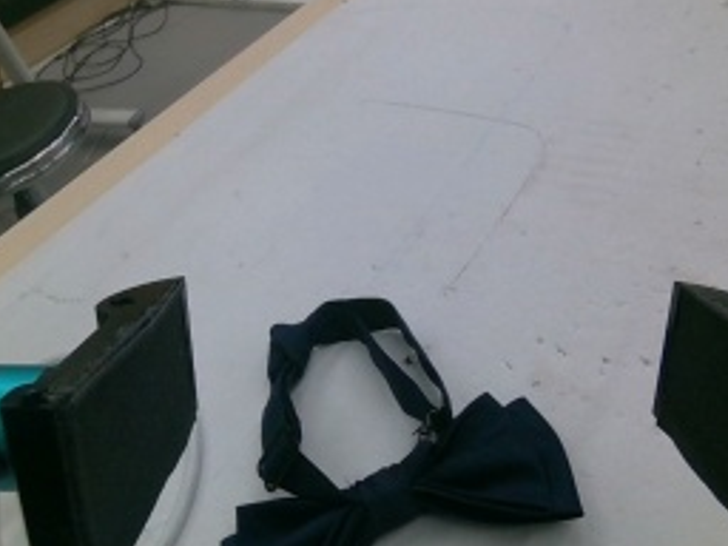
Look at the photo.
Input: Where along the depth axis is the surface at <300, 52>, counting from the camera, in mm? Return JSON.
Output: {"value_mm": 473}
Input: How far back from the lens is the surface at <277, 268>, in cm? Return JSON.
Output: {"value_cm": 30.7}
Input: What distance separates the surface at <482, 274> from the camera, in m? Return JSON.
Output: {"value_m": 0.275}
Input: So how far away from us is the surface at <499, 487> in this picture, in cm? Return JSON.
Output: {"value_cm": 19.4}
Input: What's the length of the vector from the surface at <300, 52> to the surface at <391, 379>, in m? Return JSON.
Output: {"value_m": 0.318}
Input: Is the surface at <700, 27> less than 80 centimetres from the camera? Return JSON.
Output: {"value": true}
